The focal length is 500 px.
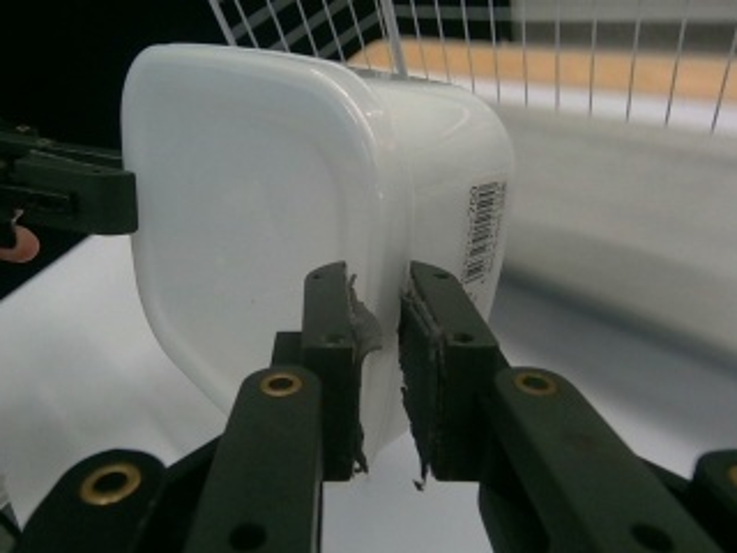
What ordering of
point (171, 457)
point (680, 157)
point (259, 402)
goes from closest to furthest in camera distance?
point (259, 402), point (171, 457), point (680, 157)

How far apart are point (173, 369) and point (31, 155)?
0.196 m

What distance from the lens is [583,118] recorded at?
1.220 ft

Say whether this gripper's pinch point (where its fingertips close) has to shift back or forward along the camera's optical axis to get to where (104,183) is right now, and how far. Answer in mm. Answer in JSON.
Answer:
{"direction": "forward", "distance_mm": 53}

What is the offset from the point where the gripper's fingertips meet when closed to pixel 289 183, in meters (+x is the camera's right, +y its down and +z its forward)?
(-0.022, -0.032, 0.022)

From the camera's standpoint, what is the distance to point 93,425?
0.319m

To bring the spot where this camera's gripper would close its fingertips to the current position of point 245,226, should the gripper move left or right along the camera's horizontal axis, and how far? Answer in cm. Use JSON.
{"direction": "left", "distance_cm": 4.1}

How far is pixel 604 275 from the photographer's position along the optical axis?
0.276 meters

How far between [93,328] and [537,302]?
33.1cm

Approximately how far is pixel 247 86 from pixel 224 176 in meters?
0.035

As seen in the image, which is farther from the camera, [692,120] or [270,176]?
[692,120]

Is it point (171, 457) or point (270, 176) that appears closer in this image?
point (270, 176)

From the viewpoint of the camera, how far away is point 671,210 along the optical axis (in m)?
0.293

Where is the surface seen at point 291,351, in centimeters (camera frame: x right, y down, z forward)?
(-1.3, 1.3, 8.3)

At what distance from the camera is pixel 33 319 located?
41.6cm

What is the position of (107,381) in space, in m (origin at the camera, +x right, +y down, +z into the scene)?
(-0.186, 0.075, 0.343)

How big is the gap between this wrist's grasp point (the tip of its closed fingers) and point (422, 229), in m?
0.023

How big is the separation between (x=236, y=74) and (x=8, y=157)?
11.5cm

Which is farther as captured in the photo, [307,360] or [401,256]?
[401,256]

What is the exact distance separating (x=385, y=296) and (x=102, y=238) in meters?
0.451

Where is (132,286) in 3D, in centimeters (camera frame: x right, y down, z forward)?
(-19.9, 0.9, 40.9)

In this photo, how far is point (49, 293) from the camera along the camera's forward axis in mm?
434

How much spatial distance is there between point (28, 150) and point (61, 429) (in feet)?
0.720

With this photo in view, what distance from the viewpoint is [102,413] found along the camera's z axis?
0.324 metres

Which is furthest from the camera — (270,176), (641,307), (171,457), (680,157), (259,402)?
(680,157)

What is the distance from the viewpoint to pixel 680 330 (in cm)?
24.6

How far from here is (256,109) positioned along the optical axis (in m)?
0.134
